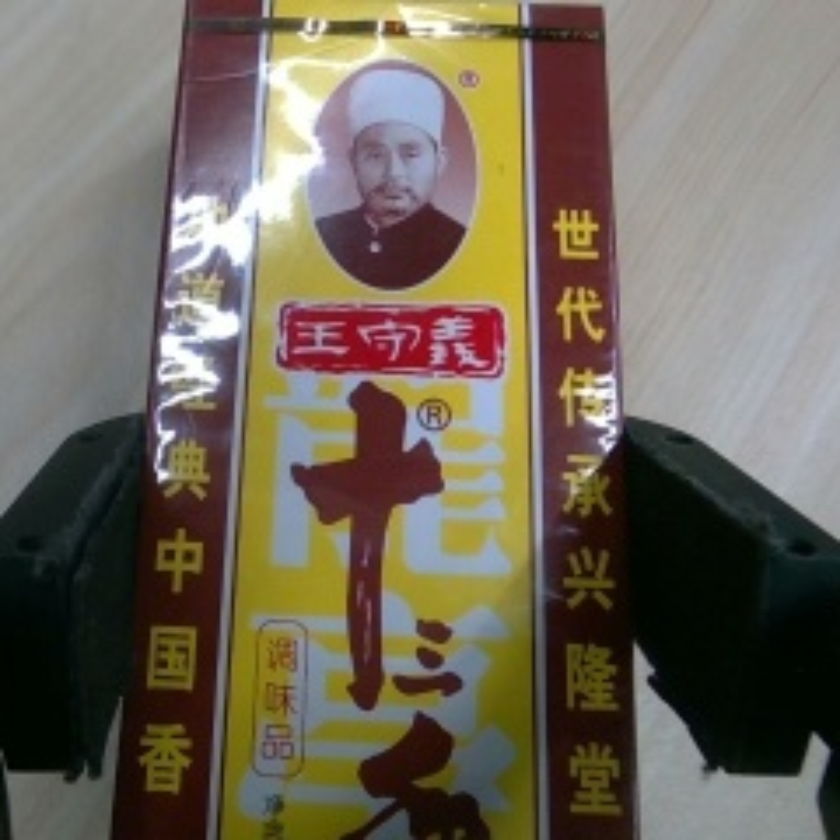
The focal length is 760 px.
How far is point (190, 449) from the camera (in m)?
0.082
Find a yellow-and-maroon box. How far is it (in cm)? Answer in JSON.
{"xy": [383, 691], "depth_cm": 7.5}
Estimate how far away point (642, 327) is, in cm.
13.0
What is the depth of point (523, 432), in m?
0.082
